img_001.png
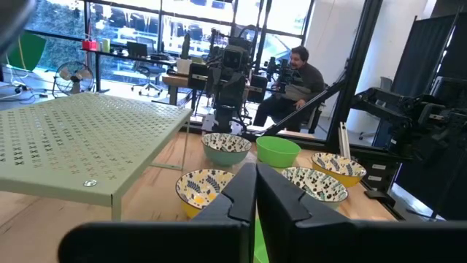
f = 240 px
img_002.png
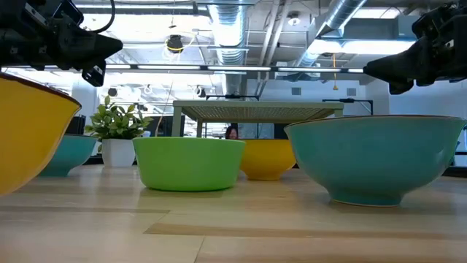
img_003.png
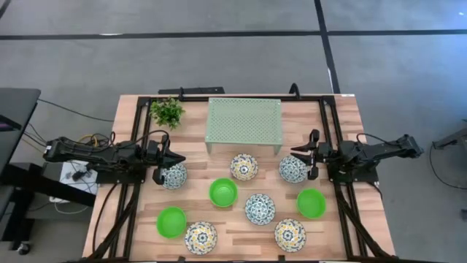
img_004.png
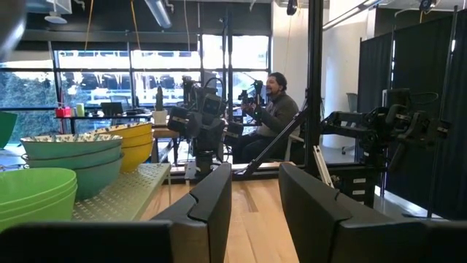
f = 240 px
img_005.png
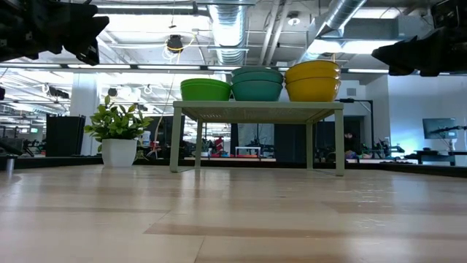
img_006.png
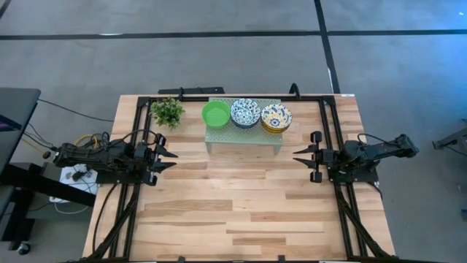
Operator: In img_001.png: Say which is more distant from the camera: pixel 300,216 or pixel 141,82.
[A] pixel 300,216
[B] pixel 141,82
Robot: B
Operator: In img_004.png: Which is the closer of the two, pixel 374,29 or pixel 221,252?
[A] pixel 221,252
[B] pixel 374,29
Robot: A
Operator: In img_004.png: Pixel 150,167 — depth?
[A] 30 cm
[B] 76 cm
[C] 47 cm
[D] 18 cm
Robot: C
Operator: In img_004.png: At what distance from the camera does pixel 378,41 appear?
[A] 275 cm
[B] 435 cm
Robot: A
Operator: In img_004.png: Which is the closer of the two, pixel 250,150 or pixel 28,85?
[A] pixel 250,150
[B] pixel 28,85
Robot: A
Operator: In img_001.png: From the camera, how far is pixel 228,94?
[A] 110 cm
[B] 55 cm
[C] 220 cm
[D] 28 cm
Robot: B
